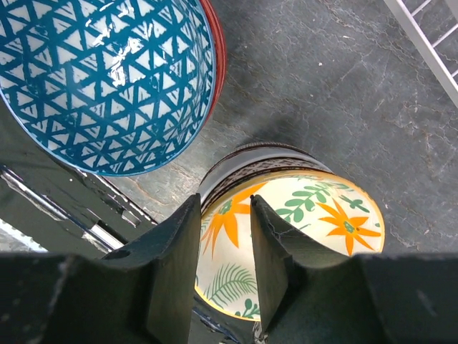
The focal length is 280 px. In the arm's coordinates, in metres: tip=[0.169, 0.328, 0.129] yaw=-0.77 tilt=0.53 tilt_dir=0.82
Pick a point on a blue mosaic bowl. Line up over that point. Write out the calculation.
Blue mosaic bowl: pixel (107, 82)
Spot straight below the gripper: (225, 204)
Gap right in the picture ≈ -0.079 m
Gap up in the picture ≈ 0.060 m
Picture right, in the arm's axes = (cos(yaw), sin(yaw)) = (cos(-0.77), sin(-0.77)) = (0.718, -0.696)
Picture up, in the arm's axes = (-sin(yaw), cos(yaw)) = (0.696, 0.718)
Move = gap right × picture right + gap up × picture up = -0.079 × (0.718, -0.696) + 0.060 × (0.696, 0.718) = (-0.015, 0.098) m
Goal = tip + move = (0.169, 0.328) + (-0.015, 0.098) = (0.154, 0.426) m
Length of the move = √((-0.015)² + 0.098²) = 0.099 m
Lined up to begin with (within 0.02 m)? 0.099 ≥ 0.02, so no
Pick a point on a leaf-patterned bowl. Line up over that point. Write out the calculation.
Leaf-patterned bowl: pixel (323, 204)
Spot straight below the gripper: (225, 204)
Gap right in the picture ≈ 0.067 m
Gap up in the picture ≈ -0.020 m
Picture right, in the arm's axes = (cos(yaw), sin(yaw)) = (cos(-0.77), sin(-0.77)) = (0.718, -0.696)
Picture up, in the arm's axes = (-sin(yaw), cos(yaw)) = (0.696, 0.718)
Move = gap right × picture right + gap up × picture up = 0.067 × (0.718, -0.696) + (-0.020) × (0.696, 0.718) = (0.034, -0.061) m
Goal = tip + move = (0.169, 0.328) + (0.034, -0.061) = (0.203, 0.267) m
Length of the move = √(0.034² + (-0.061)²) = 0.070 m
Lined up to begin with (within 0.02 m)? 0.070 ≥ 0.02, so no
